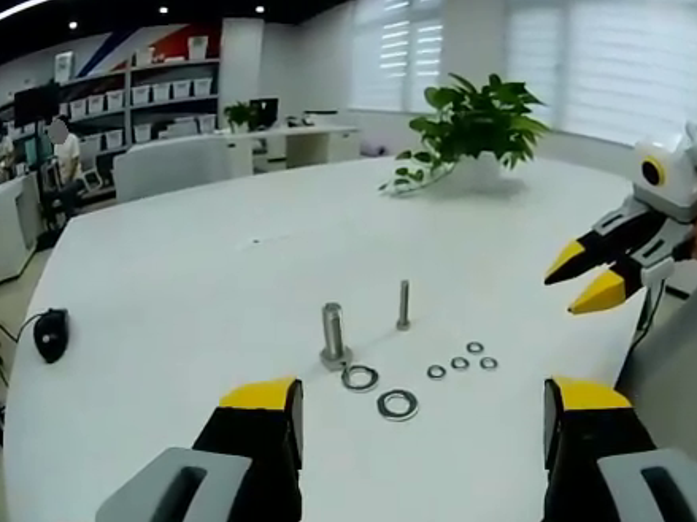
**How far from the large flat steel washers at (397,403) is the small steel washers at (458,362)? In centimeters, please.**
8.3 centimeters

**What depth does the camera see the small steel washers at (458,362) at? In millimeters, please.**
322 millimeters

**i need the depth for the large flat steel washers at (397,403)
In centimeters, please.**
28.1 centimeters

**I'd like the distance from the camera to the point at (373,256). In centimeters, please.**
55.5 centimeters

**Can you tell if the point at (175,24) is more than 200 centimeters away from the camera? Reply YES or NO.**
YES

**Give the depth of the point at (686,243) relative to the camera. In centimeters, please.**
17.0 centimeters

